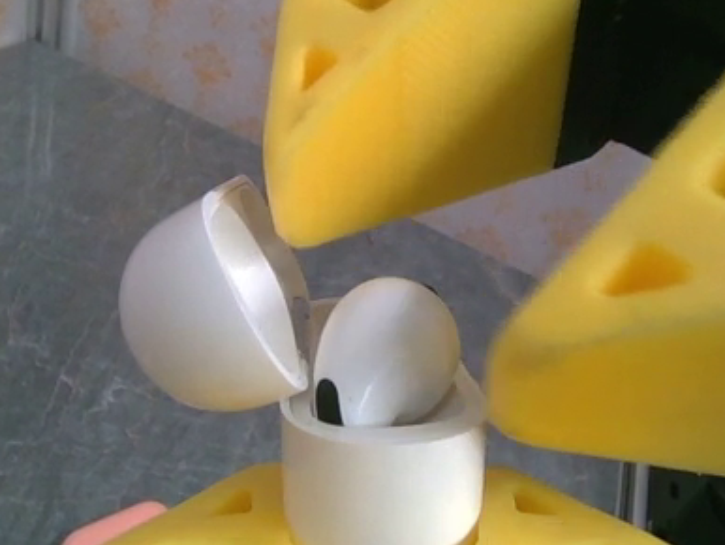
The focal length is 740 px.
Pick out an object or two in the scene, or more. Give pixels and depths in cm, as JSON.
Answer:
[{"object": "white charging case", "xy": [382, 510], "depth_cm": 6.8}]

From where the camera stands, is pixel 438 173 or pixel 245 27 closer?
pixel 438 173

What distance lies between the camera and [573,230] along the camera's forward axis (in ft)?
2.435

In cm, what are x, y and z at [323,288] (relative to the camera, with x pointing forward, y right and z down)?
(61.2, -3.1, 1.3)

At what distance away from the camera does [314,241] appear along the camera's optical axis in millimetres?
89

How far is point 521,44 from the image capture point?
9.9cm

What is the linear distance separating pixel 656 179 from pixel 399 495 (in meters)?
0.036

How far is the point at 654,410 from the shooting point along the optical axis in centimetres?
6.3

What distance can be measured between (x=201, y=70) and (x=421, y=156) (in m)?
0.764

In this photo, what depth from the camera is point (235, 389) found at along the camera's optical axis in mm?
69

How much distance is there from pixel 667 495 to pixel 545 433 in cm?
52.3

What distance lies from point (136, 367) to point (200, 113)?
0.425 metres

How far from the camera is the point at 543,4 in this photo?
0.320 ft

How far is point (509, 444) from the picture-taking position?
53.7 cm

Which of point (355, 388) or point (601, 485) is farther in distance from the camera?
point (601, 485)

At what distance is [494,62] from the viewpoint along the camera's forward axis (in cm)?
9.6

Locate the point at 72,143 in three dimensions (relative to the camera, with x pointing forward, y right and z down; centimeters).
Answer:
(66.8, -26.3, -11.7)

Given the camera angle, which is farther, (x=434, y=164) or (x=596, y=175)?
(x=596, y=175)
